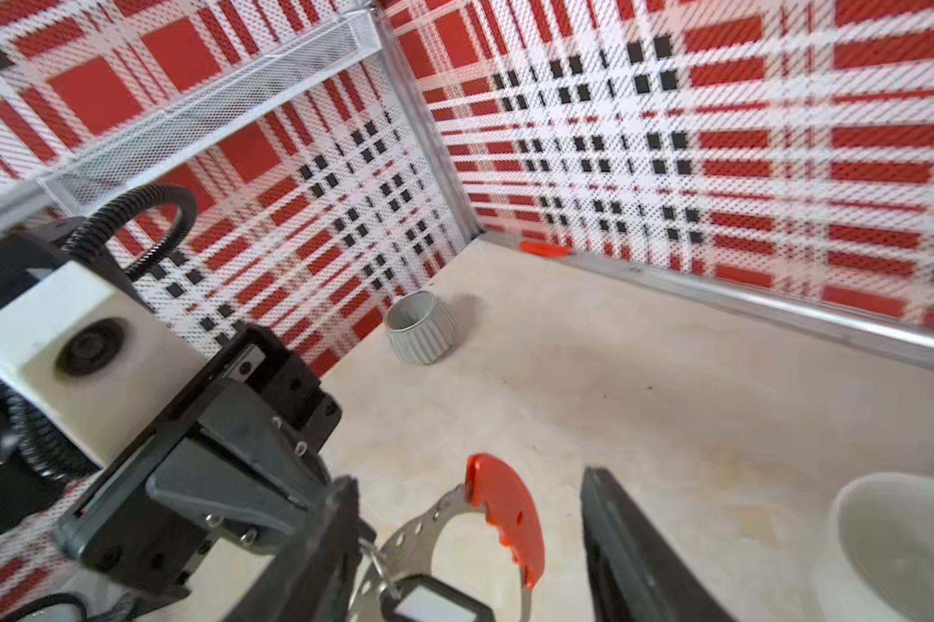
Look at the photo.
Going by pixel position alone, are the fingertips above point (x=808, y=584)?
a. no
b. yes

b

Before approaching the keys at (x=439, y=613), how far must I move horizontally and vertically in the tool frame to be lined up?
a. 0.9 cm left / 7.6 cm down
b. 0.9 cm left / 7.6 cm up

a

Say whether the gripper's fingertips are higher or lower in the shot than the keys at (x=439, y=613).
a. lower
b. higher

b

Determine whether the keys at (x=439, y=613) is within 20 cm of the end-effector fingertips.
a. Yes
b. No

a

